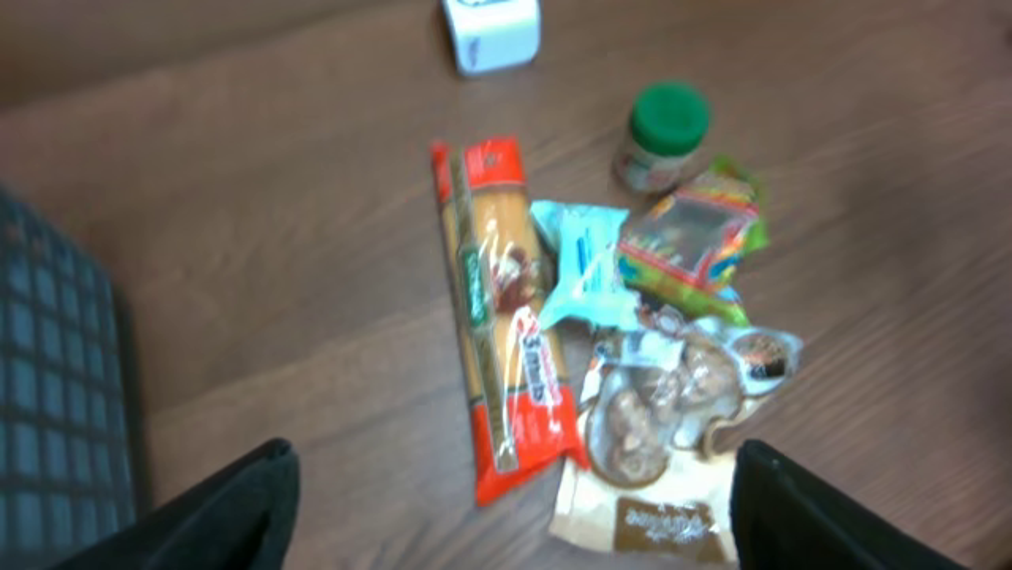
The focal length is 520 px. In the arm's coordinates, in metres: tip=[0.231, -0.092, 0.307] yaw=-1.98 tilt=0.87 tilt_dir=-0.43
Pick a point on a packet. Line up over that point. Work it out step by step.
Packet: pixel (522, 396)
Going straight down, the gripper lands at: (489, 499)
Error right in the image: about 0.022 m
Error up in the image: about 0.070 m
Image right, in the arm's axes = (cos(yaw), sin(yaw)) = (cos(-1.98), sin(-1.98)) = (-0.398, -0.917)
Image up, in the arm's axes = (-sin(yaw), cos(yaw)) = (0.917, -0.398)
Move = error right * image right + error up * image up = 0.022 * (-0.398, -0.917) + 0.070 * (0.917, -0.398) = (0.055, -0.048) m
New position = tip + move = (0.231, -0.092) + (0.055, -0.048) = (0.286, -0.140) m
Distance to move = sqrt(0.055^2 + (-0.048)^2) = 0.073 m
Lined up before the move (within 0.02 m)? 0.073 >= 0.02, so no
